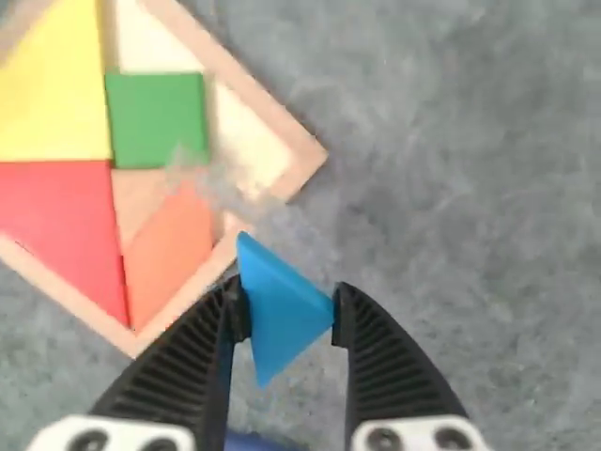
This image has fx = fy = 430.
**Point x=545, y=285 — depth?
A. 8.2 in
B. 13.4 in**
A.

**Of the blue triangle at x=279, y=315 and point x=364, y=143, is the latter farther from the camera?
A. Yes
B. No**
A.

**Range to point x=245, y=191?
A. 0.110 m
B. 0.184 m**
B.

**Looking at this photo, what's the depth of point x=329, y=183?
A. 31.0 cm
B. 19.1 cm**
B.

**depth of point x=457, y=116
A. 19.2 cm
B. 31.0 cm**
A.

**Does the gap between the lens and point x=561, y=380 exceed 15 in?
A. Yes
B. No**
B.

